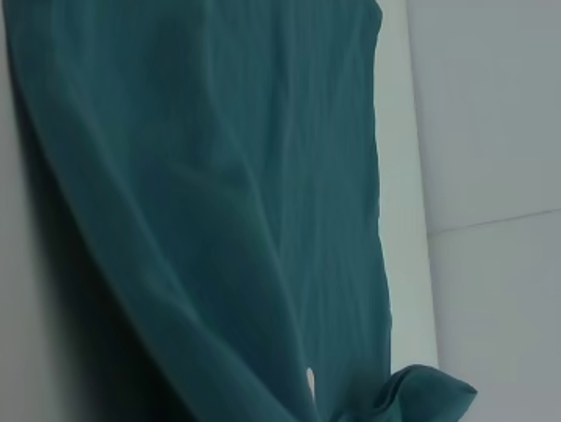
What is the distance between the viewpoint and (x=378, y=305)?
642 millimetres

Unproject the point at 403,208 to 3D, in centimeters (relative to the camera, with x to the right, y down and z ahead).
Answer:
(11.6, -0.2, 90.2)

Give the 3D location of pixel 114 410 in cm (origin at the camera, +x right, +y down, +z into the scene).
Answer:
(-4.7, 5.6, 26.6)

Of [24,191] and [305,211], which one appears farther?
[305,211]

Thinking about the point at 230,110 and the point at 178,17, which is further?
the point at 230,110

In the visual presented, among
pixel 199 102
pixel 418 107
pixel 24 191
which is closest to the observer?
pixel 24 191

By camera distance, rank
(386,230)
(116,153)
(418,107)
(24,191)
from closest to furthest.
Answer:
(24,191) → (116,153) → (386,230) → (418,107)

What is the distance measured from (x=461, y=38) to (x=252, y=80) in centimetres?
77.5

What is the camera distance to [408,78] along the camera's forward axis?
1.104m

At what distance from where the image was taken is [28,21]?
0.246 m

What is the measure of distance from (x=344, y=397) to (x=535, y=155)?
2.049ft

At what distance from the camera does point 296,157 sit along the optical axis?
1.642ft

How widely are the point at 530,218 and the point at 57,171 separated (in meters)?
0.847

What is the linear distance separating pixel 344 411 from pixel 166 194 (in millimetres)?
245

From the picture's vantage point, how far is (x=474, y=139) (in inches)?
43.42

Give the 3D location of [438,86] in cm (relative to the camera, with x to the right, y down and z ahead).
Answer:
(18.9, -14.9, 115.4)

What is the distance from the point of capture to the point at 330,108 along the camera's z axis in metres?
0.619

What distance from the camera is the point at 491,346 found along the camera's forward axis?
97.9 cm

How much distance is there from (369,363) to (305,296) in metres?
0.139

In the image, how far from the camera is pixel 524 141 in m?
1.079

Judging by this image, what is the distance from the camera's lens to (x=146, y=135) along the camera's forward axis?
0.983 ft

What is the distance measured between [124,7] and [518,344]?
0.752m
